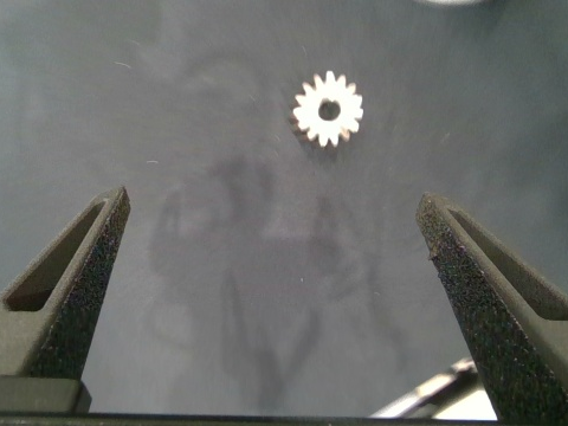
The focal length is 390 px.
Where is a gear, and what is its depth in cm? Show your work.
Location: (329, 111)
Edge pixels: (303, 86), (355, 132)
Size in pixels = √((355 - 303)² + (132 - 86)²) = 69 px
True size ≈ 4.3 cm
Distance = focal length · true size / size in pixels = 390 · 4.3 / 69 = 24.3 cm
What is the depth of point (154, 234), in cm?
26.5
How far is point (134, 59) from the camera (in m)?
0.249
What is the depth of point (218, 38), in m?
0.250
